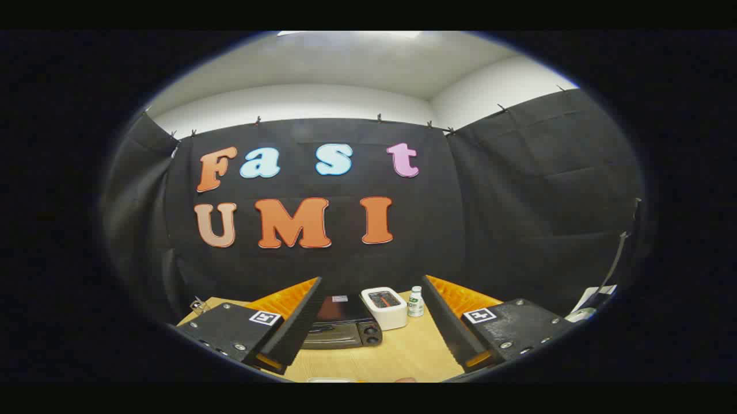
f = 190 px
<question>Find the distance between point x=291, y=215 and the camera.
1) 56.7 in 2) 32.6 in 3) 18.8 in 4) 98.4 in</question>
<answer>2</answer>
<question>Quick one: depth of point x=418, y=260?
1) 58.0 in 2) 85.9 in 3) 39.2 in 4) 127.0 in</question>
<answer>3</answer>
<question>As seen in the photo, which lies farther from the camera: point x=444, y=204 or point x=263, y=276?
1) point x=263, y=276 2) point x=444, y=204</question>
<answer>2</answer>
<question>camera to point x=277, y=198 distance pls
1) 31.9 in 2) 54.8 in</question>
<answer>1</answer>
